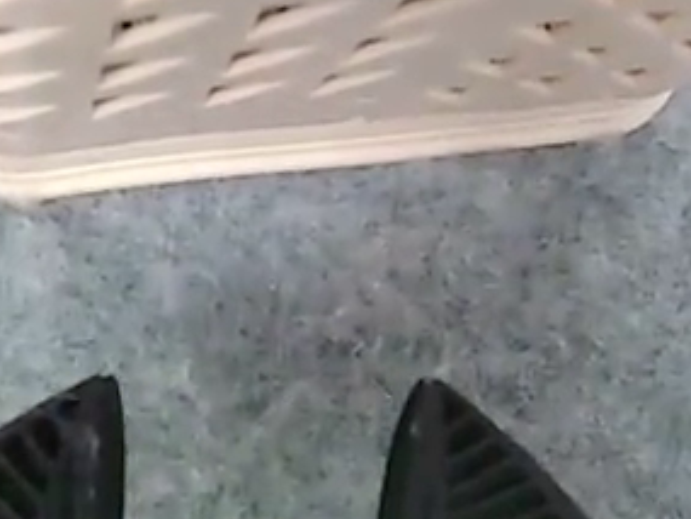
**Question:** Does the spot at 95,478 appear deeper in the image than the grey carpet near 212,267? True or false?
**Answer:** false

